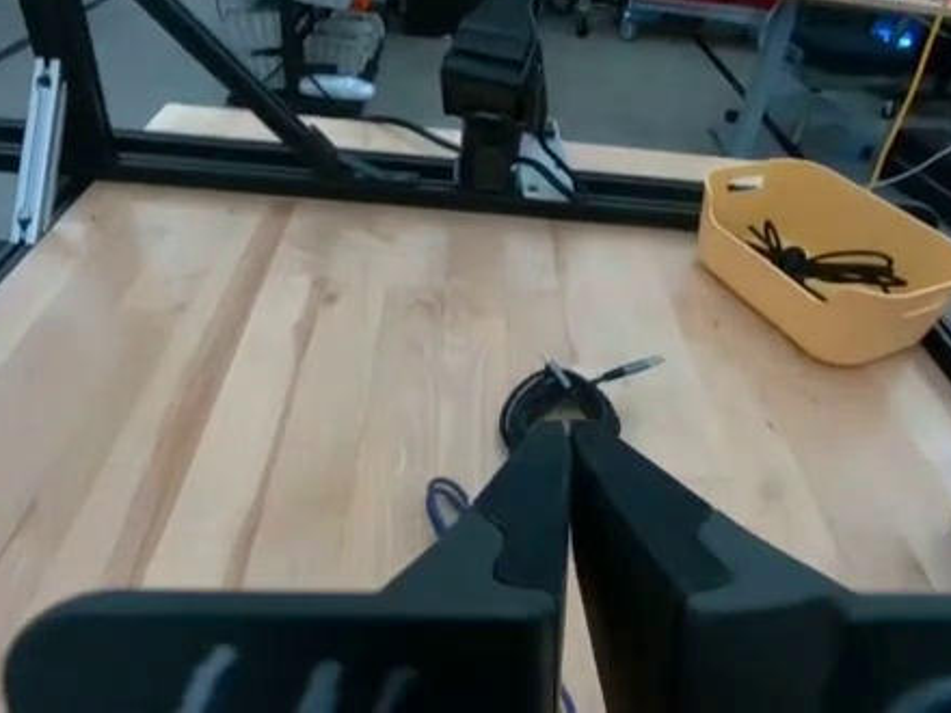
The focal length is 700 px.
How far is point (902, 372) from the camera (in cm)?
52.6
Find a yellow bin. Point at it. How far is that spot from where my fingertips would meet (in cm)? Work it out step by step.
Where the fingertips would meet: at (564, 444), depth: about 10.9 cm
Yellow bin: at (850, 327), depth: about 49.5 cm
Ahead = object depth - fingertip depth = 49.5 - 10.9 = 38.6 cm
Right of the fingertips: about 24.3 cm
Down from the fingertips: about -1.7 cm
Straight-line distance = sqrt(ahead^2 + right^2 + down^2) = sqrt(38.6^2 + 24.3^2 + (-1.7)^2) = 45.6 cm
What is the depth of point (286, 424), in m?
0.42
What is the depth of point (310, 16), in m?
2.56
